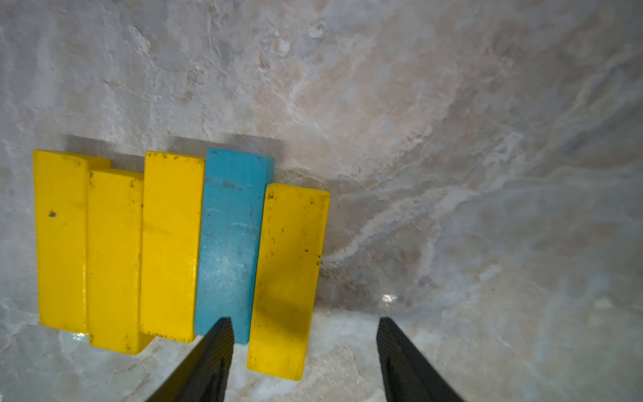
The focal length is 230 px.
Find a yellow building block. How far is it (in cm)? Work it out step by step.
Position in the image: (172, 191)
Endpoints: (164, 337), (175, 154)
Span in pixels = sqrt((175 - 164)**2 + (337 - 154)**2) = 183 px
Physical span ~ 8.8 cm
Distance = focal length * physical span / span in pixels = 230 * 8.8 / 183 = 11.1 cm
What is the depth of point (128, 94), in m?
0.118
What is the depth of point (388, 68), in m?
0.104
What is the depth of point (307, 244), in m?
0.104
